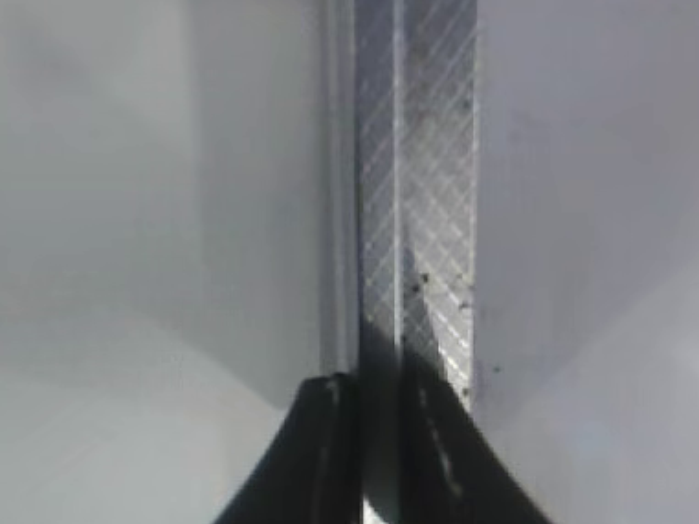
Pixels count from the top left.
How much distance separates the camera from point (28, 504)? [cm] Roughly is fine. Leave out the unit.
13
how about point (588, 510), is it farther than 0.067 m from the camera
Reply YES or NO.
YES
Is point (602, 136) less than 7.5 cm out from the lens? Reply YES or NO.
NO
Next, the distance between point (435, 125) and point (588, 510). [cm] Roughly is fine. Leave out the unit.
8
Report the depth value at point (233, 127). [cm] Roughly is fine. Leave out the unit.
12
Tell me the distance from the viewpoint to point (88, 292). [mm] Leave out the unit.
123
